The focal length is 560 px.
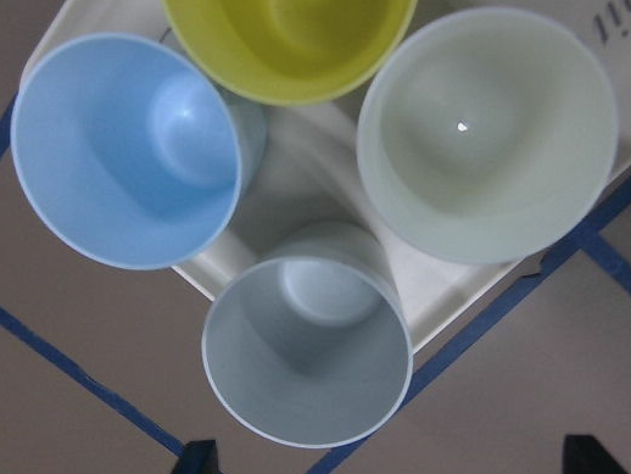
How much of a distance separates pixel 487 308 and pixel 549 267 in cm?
3.5

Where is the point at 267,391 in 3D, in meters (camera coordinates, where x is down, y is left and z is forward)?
(0.063, 0.019, 0.230)

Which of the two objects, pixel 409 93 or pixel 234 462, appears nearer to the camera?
pixel 409 93

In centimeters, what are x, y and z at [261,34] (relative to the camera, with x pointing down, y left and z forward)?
(-8.0, 2.1, 22.7)

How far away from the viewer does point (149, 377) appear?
12.18 inches

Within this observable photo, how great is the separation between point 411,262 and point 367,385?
68 mm

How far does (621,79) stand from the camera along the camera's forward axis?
22.7 cm

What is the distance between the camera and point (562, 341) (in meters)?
0.273

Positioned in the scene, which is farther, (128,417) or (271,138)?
(128,417)

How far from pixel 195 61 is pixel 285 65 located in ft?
0.189

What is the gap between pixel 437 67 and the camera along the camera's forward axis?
0.742ft

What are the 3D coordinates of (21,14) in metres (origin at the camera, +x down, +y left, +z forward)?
(-0.100, 0.132, 0.261)

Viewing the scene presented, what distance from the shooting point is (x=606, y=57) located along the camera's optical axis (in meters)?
0.225

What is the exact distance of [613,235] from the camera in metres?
0.255

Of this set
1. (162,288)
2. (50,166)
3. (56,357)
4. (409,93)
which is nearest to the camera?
(50,166)

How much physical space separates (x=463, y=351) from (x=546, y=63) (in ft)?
0.508

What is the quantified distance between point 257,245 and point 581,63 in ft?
0.544

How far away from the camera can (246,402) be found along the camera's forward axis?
220 millimetres

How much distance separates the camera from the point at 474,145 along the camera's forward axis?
24.2cm

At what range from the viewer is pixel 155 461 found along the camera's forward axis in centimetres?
32.6

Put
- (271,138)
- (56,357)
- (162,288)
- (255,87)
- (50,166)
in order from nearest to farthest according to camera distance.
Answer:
(255,87) < (50,166) < (271,138) < (162,288) < (56,357)

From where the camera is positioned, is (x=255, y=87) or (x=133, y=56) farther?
(x=133, y=56)

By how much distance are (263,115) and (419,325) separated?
0.126m
